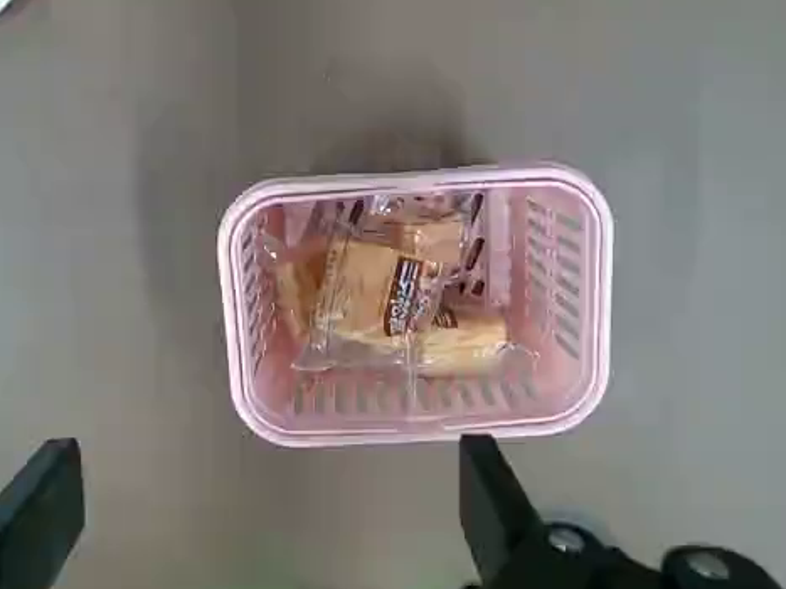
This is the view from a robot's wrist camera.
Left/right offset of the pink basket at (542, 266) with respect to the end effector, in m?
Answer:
0.199 right
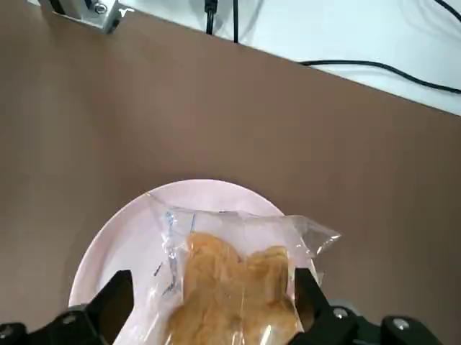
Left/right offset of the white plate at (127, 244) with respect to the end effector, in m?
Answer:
0.076 left
